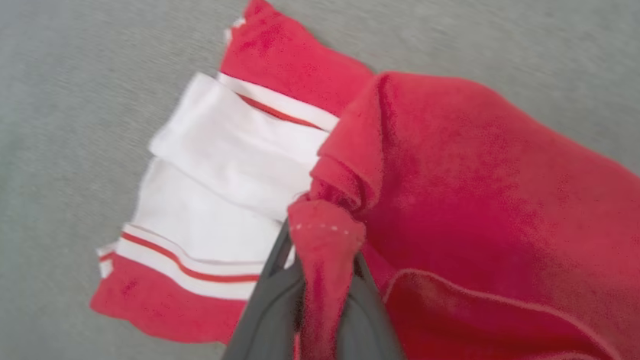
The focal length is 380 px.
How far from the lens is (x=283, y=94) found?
0.20m

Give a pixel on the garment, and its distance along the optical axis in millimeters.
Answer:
(496, 201), 150 millimeters

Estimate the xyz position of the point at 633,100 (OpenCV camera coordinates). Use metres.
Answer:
(0.148, -0.037, 0.175)

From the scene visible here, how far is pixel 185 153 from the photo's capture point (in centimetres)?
18.7

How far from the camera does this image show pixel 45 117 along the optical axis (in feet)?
0.88

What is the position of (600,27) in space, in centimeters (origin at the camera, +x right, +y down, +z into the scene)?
(14.4, -7.8, 18.8)

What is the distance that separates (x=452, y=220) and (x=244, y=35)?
0.518 feet

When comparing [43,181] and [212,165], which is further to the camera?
[43,181]

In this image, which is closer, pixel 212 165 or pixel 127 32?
pixel 212 165

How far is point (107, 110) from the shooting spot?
0.25 m

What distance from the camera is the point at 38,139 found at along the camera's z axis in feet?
0.87

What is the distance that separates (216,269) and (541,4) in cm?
21.8

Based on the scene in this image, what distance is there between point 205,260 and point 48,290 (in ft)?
0.45

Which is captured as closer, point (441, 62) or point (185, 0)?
point (441, 62)

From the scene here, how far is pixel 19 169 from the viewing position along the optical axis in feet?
0.88

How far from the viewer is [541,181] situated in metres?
0.15

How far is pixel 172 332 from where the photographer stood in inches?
7.46

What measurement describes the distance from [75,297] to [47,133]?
12.0 centimetres
